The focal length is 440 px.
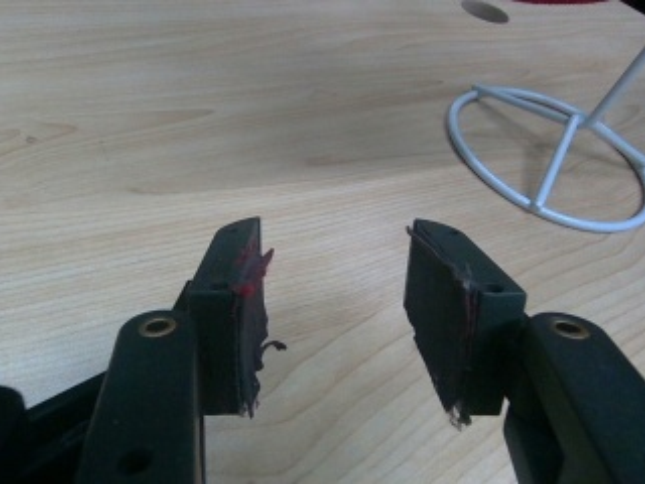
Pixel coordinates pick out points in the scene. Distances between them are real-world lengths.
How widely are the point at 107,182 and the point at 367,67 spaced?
0.20m

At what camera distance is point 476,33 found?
0.40m

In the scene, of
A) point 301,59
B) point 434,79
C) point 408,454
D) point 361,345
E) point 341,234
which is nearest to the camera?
point 408,454

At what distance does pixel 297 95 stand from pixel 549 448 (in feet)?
0.81

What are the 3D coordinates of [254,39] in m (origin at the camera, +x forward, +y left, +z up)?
(0.307, 0.048, 0.143)

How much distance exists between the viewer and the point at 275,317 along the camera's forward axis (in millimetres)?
172

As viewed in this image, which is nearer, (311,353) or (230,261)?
(230,261)

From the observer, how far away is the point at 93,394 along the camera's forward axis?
67 millimetres

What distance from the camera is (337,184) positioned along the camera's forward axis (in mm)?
229

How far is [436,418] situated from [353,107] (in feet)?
0.63

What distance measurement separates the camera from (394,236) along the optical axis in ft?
0.70

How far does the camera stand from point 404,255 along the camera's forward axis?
8.19 inches

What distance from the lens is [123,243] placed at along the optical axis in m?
0.18

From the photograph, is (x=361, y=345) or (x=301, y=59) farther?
(x=301, y=59)

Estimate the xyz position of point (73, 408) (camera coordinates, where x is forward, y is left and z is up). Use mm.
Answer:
(65, 38, -26)

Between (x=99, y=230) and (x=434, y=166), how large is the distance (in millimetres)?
182

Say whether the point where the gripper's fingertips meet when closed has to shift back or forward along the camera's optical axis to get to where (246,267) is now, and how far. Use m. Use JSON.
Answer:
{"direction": "back", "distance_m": 0.029}

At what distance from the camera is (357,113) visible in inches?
10.83

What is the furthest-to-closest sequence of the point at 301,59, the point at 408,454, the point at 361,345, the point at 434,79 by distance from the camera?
1. the point at 434,79
2. the point at 301,59
3. the point at 361,345
4. the point at 408,454

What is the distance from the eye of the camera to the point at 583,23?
480mm

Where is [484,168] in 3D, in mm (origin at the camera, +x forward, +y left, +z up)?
(259, -94, 43)

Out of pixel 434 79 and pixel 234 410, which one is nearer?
pixel 234 410

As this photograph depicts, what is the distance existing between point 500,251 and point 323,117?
12.6cm

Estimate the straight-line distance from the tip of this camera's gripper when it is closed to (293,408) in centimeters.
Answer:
6.9

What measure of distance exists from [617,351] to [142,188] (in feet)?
0.61

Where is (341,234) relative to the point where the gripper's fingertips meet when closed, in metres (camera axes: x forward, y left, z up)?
(0.096, -0.006, 0.005)

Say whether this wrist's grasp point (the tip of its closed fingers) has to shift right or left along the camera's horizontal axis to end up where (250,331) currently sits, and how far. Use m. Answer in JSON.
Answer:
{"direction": "left", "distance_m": 0.017}
